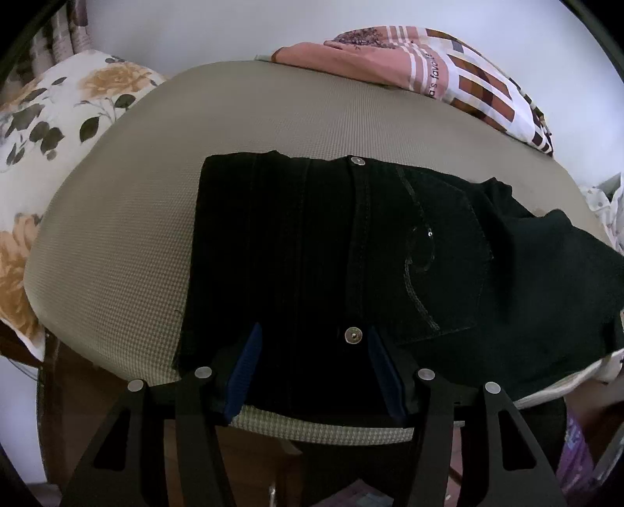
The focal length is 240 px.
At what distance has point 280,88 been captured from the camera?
31.2 centimetres

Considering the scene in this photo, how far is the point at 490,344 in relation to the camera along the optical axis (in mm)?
129

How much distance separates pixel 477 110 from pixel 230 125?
0.460 metres

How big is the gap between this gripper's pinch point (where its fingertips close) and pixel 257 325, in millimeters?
35

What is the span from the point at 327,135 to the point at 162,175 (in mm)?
192

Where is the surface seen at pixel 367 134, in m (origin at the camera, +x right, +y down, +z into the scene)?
(0.065, -0.156, 0.257)

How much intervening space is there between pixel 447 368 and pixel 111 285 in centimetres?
25.9

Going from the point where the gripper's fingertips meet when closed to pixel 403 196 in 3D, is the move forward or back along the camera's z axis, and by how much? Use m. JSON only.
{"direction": "forward", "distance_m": 0.025}

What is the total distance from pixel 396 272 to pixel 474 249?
0.271 feet

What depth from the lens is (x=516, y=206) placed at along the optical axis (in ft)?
0.639

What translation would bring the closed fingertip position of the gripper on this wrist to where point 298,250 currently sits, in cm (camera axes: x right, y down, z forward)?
(-0.8, -4.2, 0.4)

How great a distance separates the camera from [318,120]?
26.4 cm

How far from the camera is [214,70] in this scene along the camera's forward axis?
0.365 m

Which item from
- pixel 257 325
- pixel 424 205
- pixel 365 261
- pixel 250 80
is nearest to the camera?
pixel 257 325

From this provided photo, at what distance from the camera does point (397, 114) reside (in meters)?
0.296

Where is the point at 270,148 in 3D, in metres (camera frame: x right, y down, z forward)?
(-0.047, -0.121, 0.231)

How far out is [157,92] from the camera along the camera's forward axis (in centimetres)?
31.2

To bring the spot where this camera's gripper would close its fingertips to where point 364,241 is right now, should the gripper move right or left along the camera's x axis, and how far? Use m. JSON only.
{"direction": "right", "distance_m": 0.030}

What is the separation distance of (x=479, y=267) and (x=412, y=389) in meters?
0.132

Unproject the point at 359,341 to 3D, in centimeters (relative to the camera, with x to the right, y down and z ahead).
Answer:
(2.4, 4.2, 12.0)

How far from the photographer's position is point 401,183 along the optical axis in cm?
15.9

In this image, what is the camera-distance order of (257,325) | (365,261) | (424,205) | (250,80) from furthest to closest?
(250,80), (424,205), (365,261), (257,325)

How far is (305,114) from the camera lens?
0.269 metres

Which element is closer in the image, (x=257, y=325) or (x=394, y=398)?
(x=394, y=398)

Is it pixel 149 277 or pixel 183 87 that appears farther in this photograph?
pixel 183 87

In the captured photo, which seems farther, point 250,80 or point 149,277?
point 250,80

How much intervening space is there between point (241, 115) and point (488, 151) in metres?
0.389
